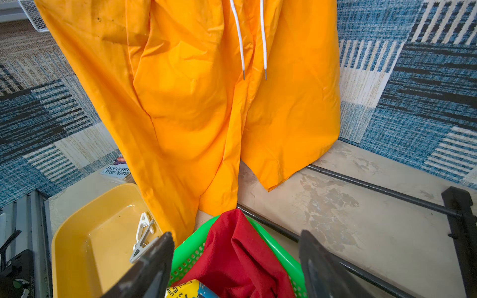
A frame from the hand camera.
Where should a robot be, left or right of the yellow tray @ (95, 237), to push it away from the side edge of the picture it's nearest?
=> Left
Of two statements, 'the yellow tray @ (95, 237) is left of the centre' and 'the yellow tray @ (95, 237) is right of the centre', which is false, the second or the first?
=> The second
